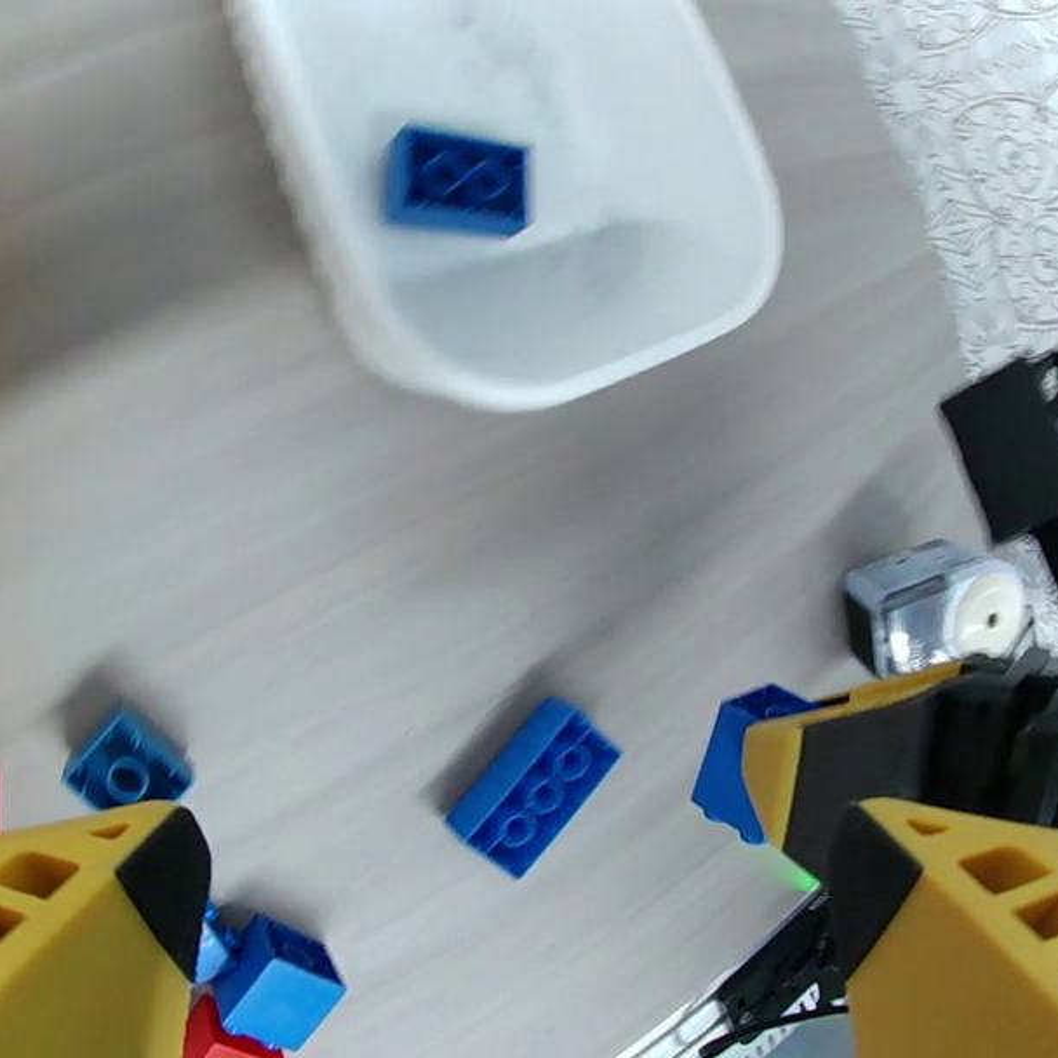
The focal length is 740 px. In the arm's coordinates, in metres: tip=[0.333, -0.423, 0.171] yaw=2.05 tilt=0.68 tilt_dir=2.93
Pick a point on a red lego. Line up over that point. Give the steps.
Red lego: at (202, 1027)
Spot straight below the gripper: (277, 668)
Error right in the picture ≈ -0.045 m
Error up in the picture ≈ -0.138 m
Picture right, in the arm's axes = (cos(yaw), sin(yaw)) = (cos(2.05), sin(2.05)) = (-0.461, 0.887)
Picture up, in the arm's axes = (-sin(yaw), cos(yaw)) = (-0.887, -0.461)
Move = error right · picture right + error up · picture up = -0.045 · (-0.461, 0.887) + (-0.138) · (-0.887, -0.461) = (0.143, 0.024) m
Target = tip + move = (0.333, -0.423) + (0.143, 0.024) = (0.476, -0.399) m
Length of the move = √(0.143² + 0.024²) = 0.145 m
Lined up already (within 0.02 m)? 0.145 ≥ 0.02, so no
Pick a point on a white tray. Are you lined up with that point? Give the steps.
White tray: at (648, 251)
Spot straight below the gripper: (277, 668)
Error right in the picture ≈ 0.139 m
Error up in the picture ≈ 0.159 m
Picture right, in the arm's axes = (cos(yaw), sin(yaw)) = (cos(2.05), sin(2.05)) = (-0.461, 0.887)
Picture up, in the arm's axes = (-sin(yaw), cos(yaw)) = (-0.887, -0.461)
Move = error right · picture right + error up · picture up = 0.139 · (-0.461, 0.887) + 0.159 · (-0.887, -0.461) = (-0.205, 0.050) m
Target = tip + move = (0.333, -0.423) + (-0.205, 0.050) = (0.128, -0.373) m
Length of the move = √((-0.205)² + 0.050²) = 0.211 m
Lined up (within 0.02 m)? 0.211 ≥ 0.02, so no
